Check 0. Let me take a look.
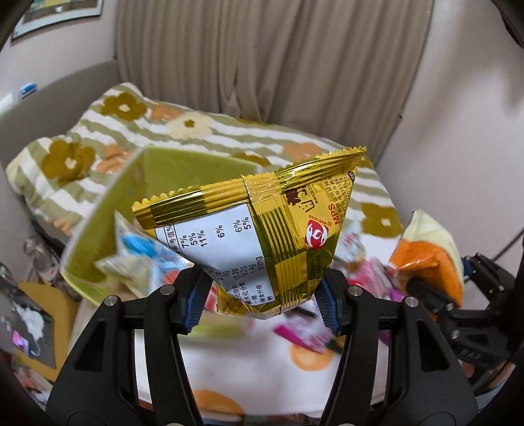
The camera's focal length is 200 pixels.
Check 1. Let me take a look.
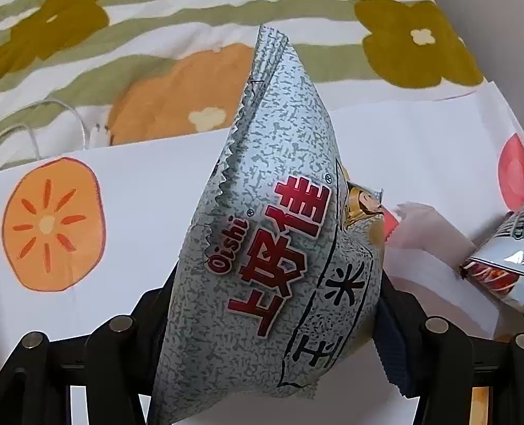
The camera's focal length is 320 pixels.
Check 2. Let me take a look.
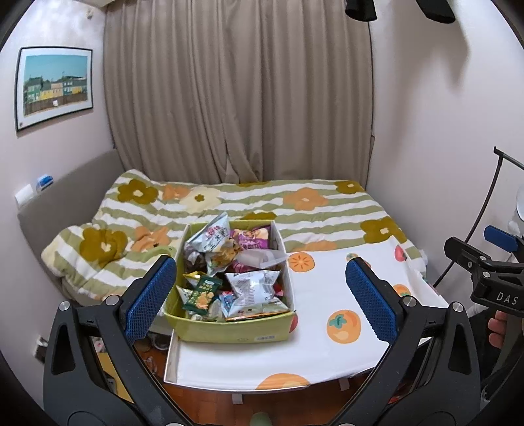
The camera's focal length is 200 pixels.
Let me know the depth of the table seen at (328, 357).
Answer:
307 mm or so.
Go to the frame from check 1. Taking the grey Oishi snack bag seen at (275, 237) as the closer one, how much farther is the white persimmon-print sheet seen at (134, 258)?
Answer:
The gap is 87 mm.
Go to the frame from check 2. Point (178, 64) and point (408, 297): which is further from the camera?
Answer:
Point (178, 64) sits farther back.
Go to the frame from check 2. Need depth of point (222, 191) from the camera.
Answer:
Roughly 1346 mm.
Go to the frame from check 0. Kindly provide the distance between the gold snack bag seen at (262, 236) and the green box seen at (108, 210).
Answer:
Somewhere around 308 mm.
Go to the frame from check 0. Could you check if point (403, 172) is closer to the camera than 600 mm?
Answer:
No
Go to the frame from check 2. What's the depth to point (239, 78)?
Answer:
I'd estimate 1142 mm.
